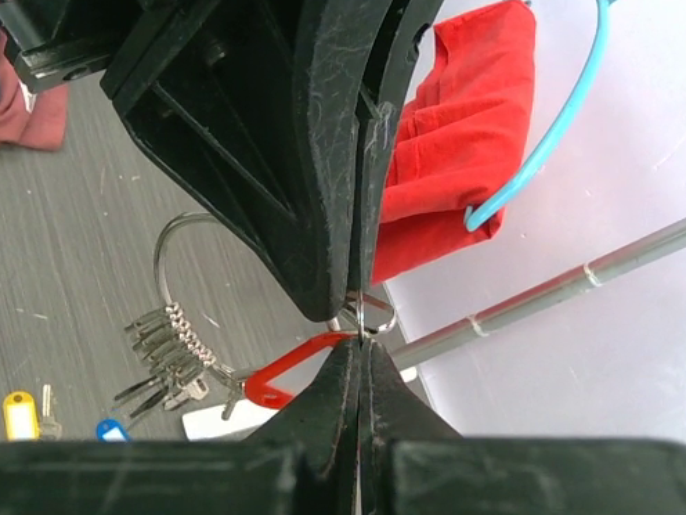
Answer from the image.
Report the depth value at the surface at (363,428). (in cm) ~8.6 cm.
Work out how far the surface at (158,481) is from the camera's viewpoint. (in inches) ~1.3 in.
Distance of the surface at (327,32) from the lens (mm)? ~91 mm.
